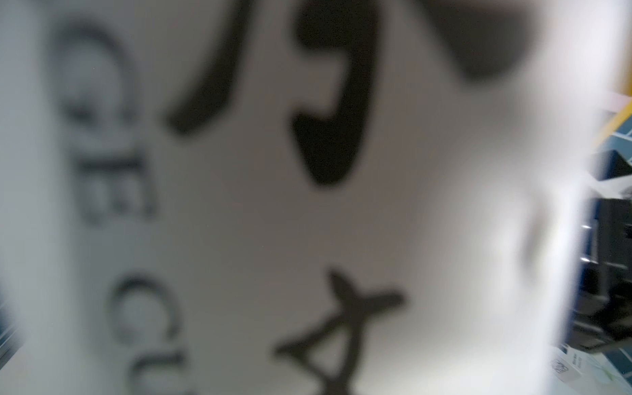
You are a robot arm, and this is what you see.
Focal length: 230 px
**Say the depth of the spot at column 274, row 352. Tell me briefly.**
That's 4 centimeters.

**Distance of the spot at column 337, row 352 from the lens? Tell me briefly.**
It's roughly 4 centimeters from the lens.

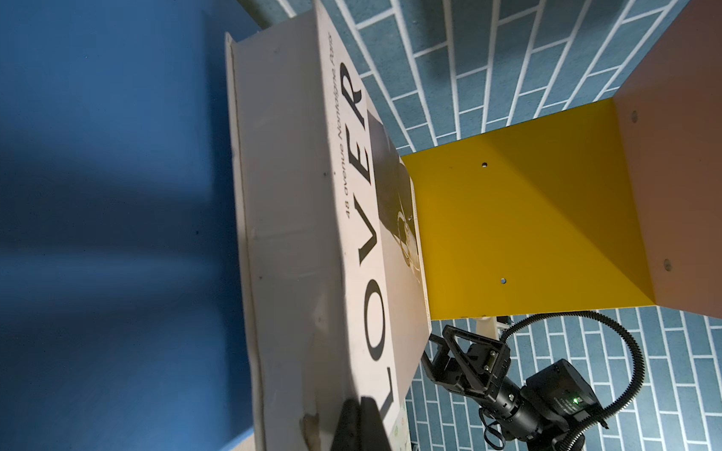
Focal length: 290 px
**Say the depth of the spot at column 273, row 169. Tell me briefly.**
That's 11 centimeters.

**Distance of the spot at column 510, row 105 from the lens? Tell me briefly.**
It's roughly 45 centimeters from the lens.

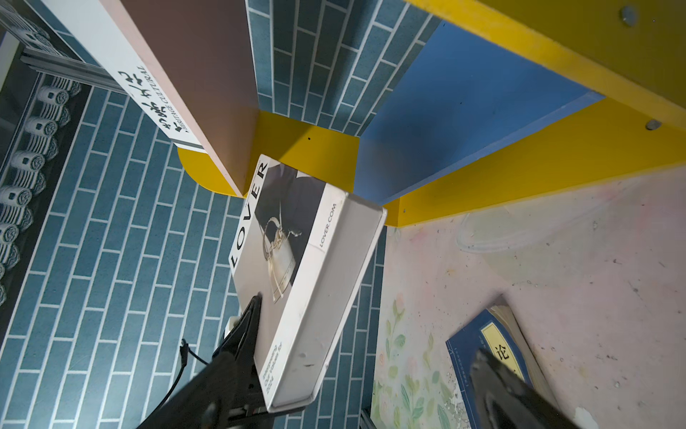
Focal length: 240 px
**Say the depth of the spot at column 297, row 249. Tell me briefly.**
That's 19 centimeters.

**Distance of the spot at column 282, row 95 from the lens? Tell me briefly.**
It's roughly 61 centimeters from the lens.

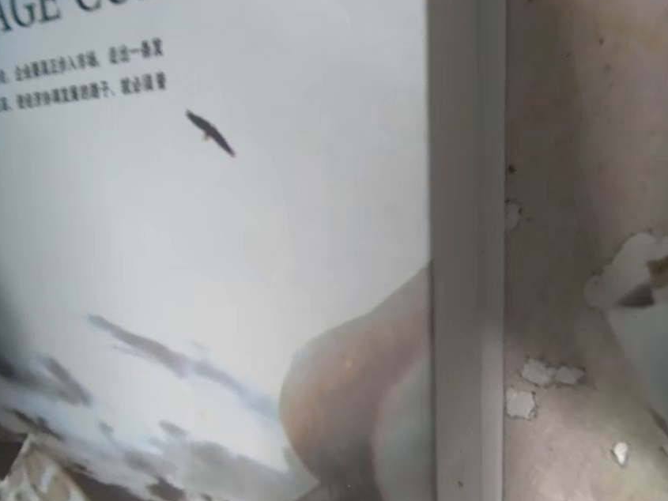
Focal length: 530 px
**Say the depth of the spot at column 243, row 465. Tell me briefly.**
That's 11 centimeters.

**Distance of the spot at column 553, row 428 from the lens? Tell me briefly.**
It's roughly 11 centimeters from the lens.

